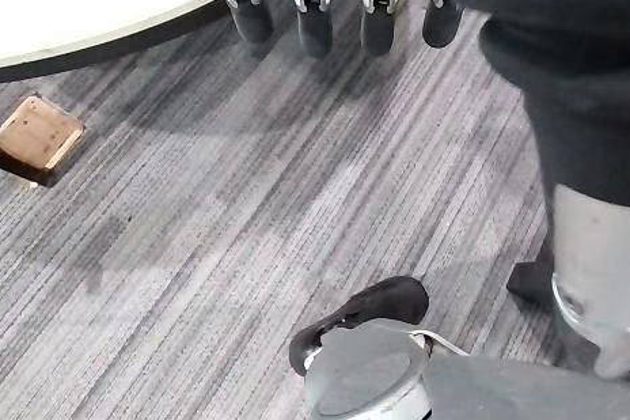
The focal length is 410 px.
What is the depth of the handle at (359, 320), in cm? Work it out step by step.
Physical size ~ 20.2 cm
Edges: (290, 352), (424, 291)
Size in the image = sqrt((424 - 290)**2 + (352 - 291)**2) = 147 px
Depth = focal length * physical size / size in the image = 410 * 20.2 / 147 = 56.3 cm
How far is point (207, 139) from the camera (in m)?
0.674
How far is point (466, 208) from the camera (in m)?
0.648
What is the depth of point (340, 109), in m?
0.697
